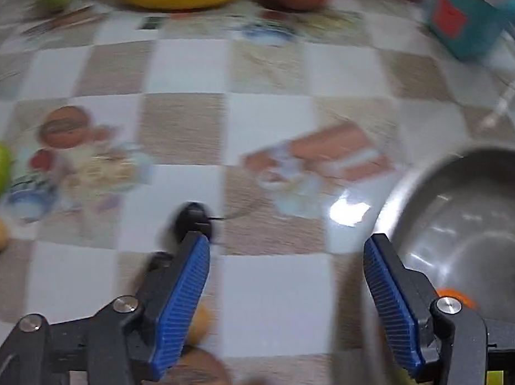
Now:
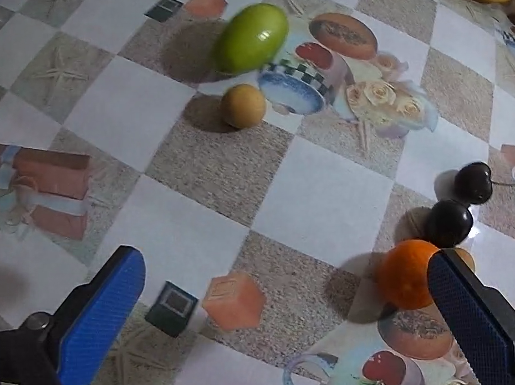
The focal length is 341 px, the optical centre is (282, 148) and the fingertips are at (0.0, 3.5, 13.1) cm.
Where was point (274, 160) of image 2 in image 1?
[26, 268]
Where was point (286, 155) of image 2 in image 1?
[32, 260]
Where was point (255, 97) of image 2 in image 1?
out of view
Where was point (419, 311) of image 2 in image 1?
[178, 364]
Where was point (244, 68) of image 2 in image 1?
out of view
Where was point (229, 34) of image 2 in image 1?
out of view
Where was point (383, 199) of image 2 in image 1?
[109, 271]
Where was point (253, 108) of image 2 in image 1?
out of view
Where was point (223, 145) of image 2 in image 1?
out of view
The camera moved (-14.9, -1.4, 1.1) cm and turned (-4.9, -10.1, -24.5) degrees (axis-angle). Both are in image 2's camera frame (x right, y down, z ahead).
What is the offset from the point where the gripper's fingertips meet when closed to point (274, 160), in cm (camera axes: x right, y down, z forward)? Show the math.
In image 1: (26, 268)
Lens distortion: too large to triangulate
Depth by eye ≈ 19.1 cm
Right of the camera = (x − centre x) × depth ÷ focal length = (274 − 282) × 19.1 ÷ 341 = -0.4 cm
Down from the camera = (y − centre y) × depth ÷ focal length = (160 − 148) × 19.1 ÷ 341 = 0.7 cm
Offset = (right, down, depth) − fingertips = (-0.4, 0.7, 19.1) − (0.0, 3.5, 13.1) = (-0.4, -2.8, 6.0) cm
Would the fingertips close on that exact spot? no
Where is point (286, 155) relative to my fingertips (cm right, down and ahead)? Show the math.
In image 1: (32, 260)
Lens distortion: too large to triangulate
Depth by eye ≈ 19.3 cm
Right of the camera = (x − centre x) × depth ÷ focal length = (286 − 282) × 19.3 ÷ 341 = 0.2 cm
Down from the camera = (y − centre y) × depth ÷ focal length = (155 − 148) × 19.3 ÷ 341 = 0.4 cm
Offset = (right, down, depth) − fingertips = (0.2, 0.4, 19.3) − (0.0, 3.5, 13.1) = (0.2, -3.1, 6.2) cm
Would the fingertips close on that exact spot? no
